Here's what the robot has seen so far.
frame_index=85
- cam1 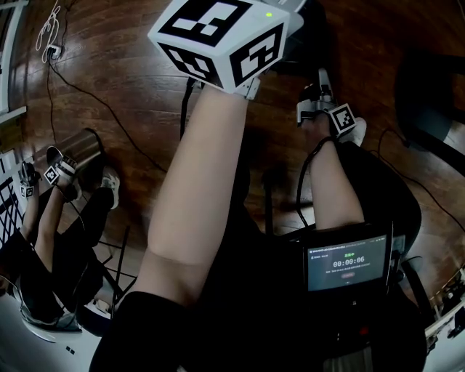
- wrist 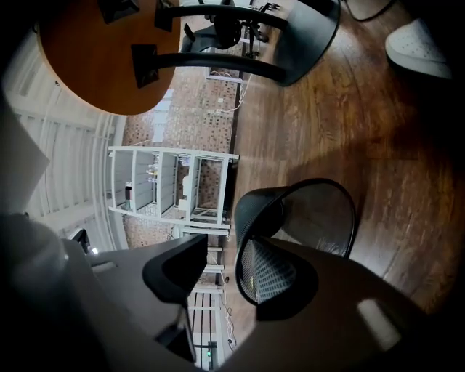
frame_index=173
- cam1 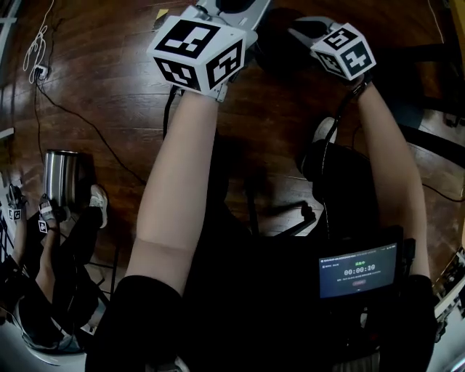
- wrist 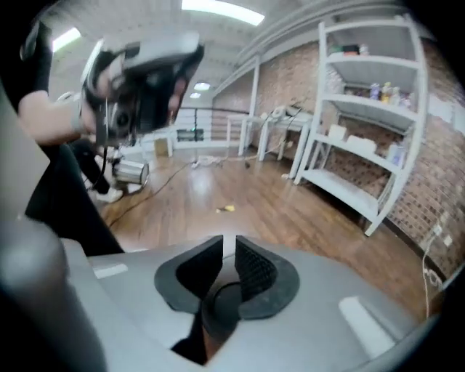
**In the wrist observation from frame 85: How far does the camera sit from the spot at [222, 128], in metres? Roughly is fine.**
Roughly 1.8m from the viewpoint.

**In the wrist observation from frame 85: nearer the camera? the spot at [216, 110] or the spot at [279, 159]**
The spot at [279, 159] is in front.

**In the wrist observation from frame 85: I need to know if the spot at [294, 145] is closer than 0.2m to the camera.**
No.

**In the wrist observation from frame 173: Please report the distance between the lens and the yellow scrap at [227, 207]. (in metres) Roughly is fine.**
About 0.8m.

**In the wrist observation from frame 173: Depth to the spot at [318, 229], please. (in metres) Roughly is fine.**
About 0.6m.

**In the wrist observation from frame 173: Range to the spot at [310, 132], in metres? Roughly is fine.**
Around 0.9m.

